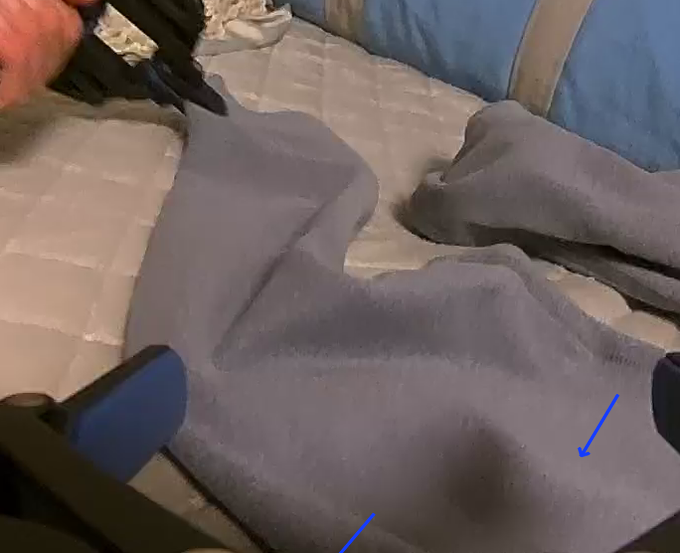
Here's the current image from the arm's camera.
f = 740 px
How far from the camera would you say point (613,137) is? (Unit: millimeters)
520 mm
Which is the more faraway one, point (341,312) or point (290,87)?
point (290,87)
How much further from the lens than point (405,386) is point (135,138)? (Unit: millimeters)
165 mm
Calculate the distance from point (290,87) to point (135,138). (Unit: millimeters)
177 mm
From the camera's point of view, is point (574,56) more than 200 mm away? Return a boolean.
true
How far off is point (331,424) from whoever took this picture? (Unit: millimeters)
211 mm
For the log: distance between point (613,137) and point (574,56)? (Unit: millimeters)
70 mm
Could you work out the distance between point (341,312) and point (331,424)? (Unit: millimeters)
46 mm
